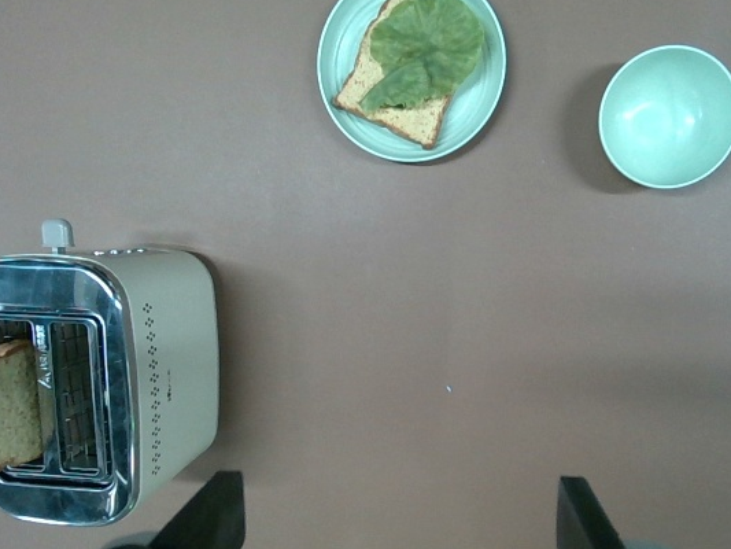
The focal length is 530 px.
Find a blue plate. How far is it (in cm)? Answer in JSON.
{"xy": [475, 102], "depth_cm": 56.5}
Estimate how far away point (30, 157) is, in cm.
61.9
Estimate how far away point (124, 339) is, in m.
0.459
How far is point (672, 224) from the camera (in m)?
0.576
